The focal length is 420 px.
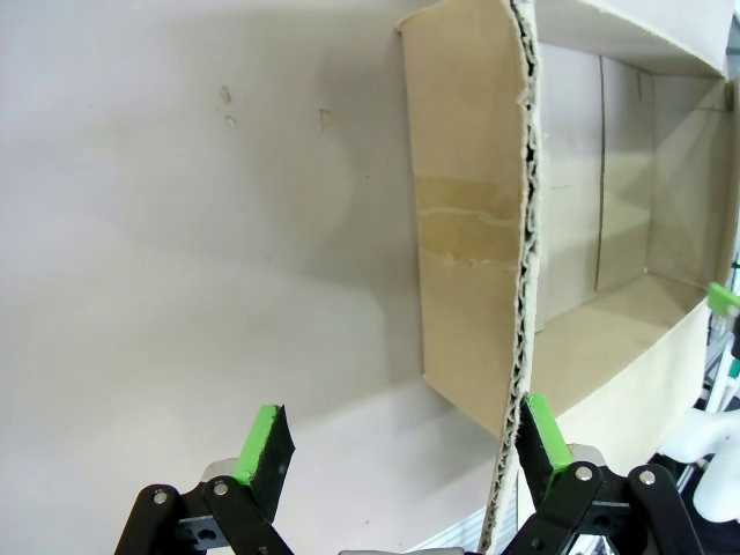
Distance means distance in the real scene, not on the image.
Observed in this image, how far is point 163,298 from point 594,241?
0.38 metres

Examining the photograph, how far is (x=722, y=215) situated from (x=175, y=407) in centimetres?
53.6

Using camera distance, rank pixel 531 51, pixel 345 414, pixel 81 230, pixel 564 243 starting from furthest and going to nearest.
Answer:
pixel 564 243
pixel 345 414
pixel 81 230
pixel 531 51

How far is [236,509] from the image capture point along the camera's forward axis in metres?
0.09

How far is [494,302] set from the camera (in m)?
0.19

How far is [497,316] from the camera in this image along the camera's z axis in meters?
0.19

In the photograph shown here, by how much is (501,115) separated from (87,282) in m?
0.22

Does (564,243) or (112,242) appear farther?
(564,243)

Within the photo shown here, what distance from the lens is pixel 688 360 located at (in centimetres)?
35.5

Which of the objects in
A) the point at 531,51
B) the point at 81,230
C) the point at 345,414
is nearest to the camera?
the point at 531,51

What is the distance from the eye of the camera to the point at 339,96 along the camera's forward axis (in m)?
0.23

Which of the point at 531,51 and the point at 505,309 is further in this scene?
the point at 505,309

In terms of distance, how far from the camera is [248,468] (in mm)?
104

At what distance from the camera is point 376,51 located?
0.746 feet

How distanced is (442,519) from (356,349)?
0.25m

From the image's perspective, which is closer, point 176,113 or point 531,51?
point 531,51

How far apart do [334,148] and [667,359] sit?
1.140 feet

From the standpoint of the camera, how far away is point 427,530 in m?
0.39

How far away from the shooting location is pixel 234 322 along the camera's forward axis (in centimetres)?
23.4

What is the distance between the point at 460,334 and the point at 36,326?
0.24 meters

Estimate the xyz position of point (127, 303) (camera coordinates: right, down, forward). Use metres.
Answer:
(-0.131, 0.011, 0.201)

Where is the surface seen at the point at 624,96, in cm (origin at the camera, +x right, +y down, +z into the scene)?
(26.5, -19.5, 34.9)

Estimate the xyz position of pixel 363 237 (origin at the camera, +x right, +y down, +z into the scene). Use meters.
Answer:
(-0.004, -0.029, 0.259)
